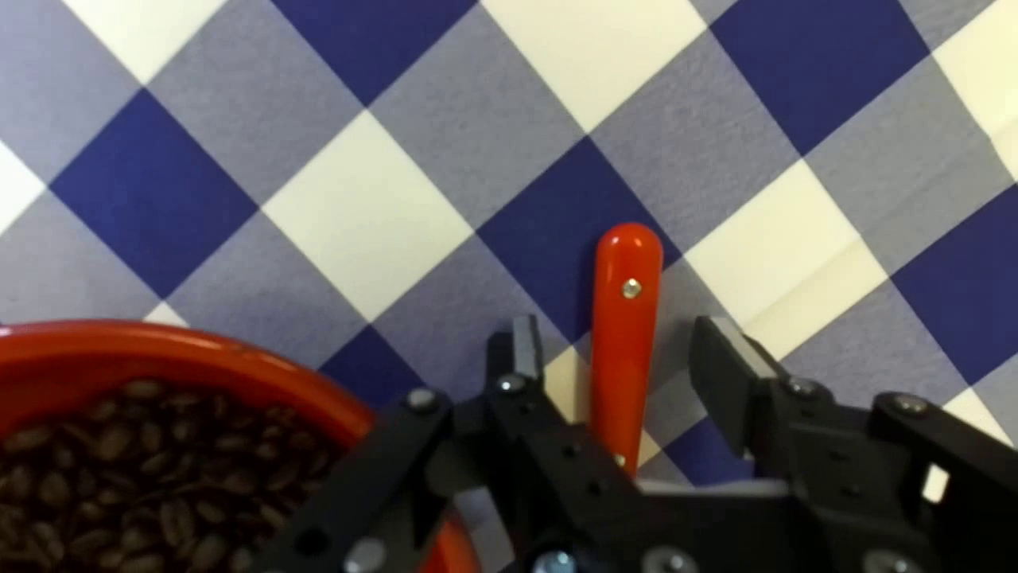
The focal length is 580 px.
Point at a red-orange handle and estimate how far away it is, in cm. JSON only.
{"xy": [627, 267], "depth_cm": 16.0}
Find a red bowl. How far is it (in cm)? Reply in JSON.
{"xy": [44, 383], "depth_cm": 14.9}
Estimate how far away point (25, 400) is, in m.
0.152
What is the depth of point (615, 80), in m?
0.160
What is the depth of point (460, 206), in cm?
16.7
